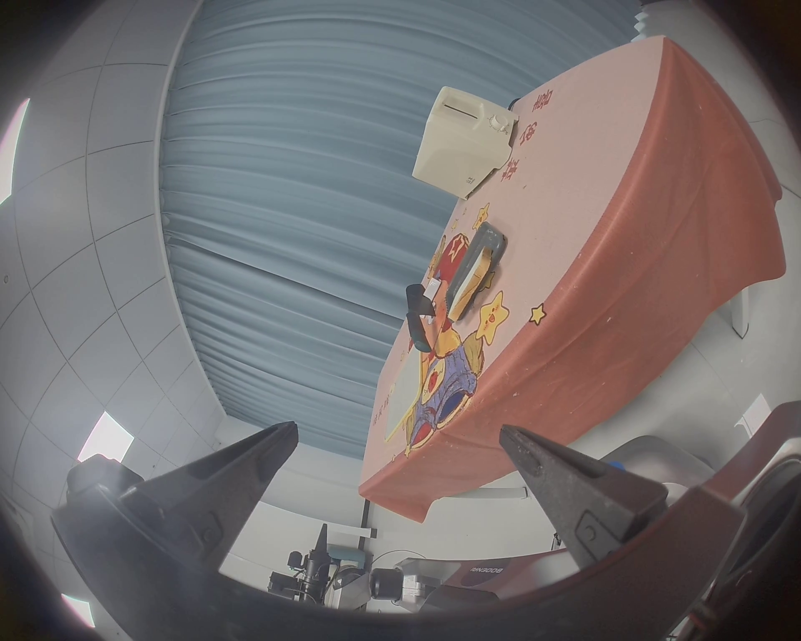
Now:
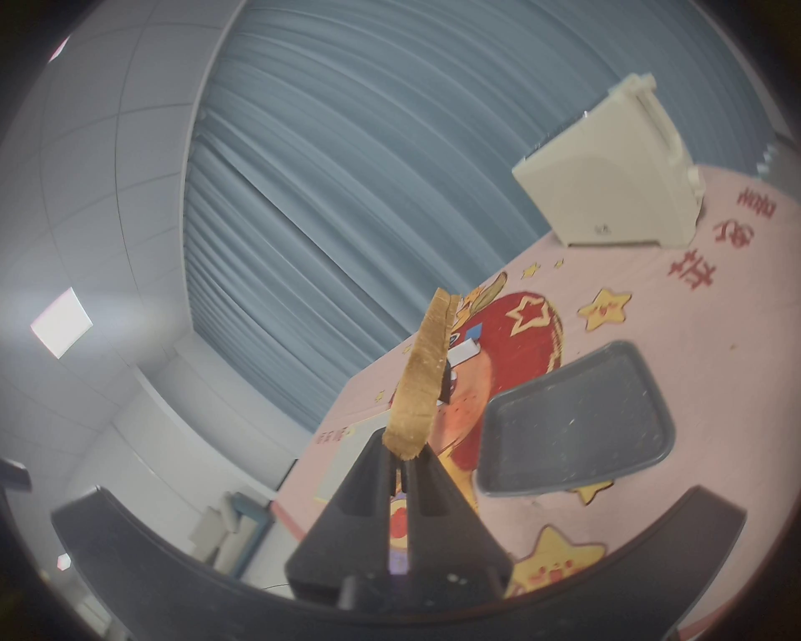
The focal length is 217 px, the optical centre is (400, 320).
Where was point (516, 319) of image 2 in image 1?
[452, 253]
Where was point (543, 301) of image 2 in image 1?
[460, 235]
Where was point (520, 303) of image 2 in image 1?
[452, 245]
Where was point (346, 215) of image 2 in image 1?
[323, 253]
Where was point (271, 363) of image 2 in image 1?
[309, 410]
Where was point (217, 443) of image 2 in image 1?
[289, 507]
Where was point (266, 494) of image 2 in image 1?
[355, 532]
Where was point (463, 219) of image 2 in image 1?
[410, 216]
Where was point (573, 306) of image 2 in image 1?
[471, 227]
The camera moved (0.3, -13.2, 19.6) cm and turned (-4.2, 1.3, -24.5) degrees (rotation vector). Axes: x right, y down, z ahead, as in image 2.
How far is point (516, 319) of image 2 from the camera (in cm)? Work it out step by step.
Same point in image 1: (452, 253)
Lens distortion: too large to triangulate
Depth by eye ≈ 30.4 cm
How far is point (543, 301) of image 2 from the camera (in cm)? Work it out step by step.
Same point in image 1: (460, 235)
Lens distortion: too large to triangulate
Depth by eye ≈ 27.8 cm
